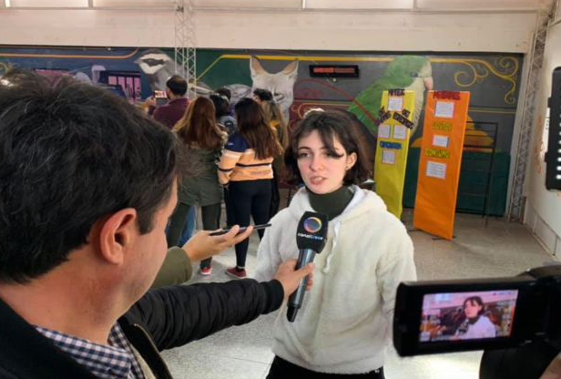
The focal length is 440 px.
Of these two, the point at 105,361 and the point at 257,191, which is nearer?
the point at 105,361

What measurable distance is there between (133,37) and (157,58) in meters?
0.47

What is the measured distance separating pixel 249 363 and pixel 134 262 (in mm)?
1982

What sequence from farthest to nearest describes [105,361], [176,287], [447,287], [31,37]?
[31,37] → [176,287] → [105,361] → [447,287]

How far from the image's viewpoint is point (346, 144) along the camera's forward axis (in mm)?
1439

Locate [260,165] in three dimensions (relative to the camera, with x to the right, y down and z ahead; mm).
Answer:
(-156, -185, 3452)

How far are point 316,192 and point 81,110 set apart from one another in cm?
91

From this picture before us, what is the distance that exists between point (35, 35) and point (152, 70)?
215 centimetres

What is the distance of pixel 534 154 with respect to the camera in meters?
5.56

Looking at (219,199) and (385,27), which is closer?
(219,199)

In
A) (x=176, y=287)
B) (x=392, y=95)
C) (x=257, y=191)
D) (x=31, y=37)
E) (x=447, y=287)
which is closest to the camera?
(x=447, y=287)

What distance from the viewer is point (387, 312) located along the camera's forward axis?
128cm

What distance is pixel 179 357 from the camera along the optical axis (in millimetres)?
2465

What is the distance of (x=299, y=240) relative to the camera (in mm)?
1227

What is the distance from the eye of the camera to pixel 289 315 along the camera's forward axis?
1185mm

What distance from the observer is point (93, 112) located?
0.57 metres

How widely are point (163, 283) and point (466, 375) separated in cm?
188

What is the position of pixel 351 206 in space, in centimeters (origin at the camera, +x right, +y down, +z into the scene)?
(22, 5, 134)

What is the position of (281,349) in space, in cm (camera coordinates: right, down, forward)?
(0, 48, 133)

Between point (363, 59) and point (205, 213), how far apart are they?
3.93 metres

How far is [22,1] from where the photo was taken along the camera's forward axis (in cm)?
777

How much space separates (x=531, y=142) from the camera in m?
5.75

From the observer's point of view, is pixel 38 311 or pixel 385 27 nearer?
pixel 38 311
